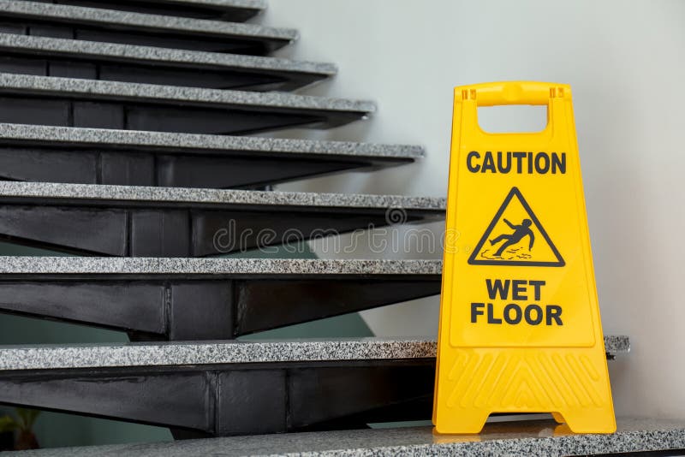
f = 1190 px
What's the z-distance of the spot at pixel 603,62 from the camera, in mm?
About 2472 mm.
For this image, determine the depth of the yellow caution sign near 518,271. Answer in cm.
About 208.9 cm.
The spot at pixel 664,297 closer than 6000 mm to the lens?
Yes.
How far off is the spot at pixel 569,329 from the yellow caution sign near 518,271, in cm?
Roughly 13.2 cm in a straight line.
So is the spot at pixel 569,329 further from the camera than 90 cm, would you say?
Yes.
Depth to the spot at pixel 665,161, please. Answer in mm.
It's 2294 mm away.
